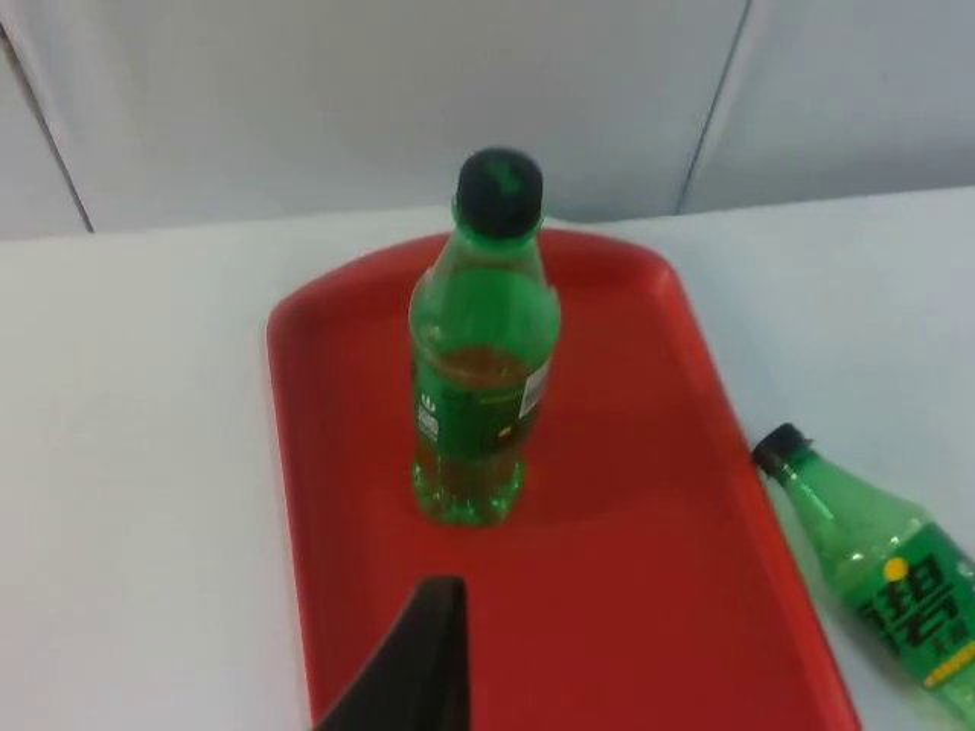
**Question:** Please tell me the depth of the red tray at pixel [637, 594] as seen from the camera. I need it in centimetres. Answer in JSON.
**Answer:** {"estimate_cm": 48.9}

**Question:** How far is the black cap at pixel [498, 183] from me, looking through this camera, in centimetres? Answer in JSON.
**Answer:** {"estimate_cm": 30.0}

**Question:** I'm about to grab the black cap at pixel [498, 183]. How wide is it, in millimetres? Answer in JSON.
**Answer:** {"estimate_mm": 28}

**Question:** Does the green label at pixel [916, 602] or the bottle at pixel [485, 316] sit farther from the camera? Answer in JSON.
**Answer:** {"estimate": "green label"}

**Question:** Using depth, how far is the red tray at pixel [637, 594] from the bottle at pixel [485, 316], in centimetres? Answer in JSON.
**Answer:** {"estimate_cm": 21.3}

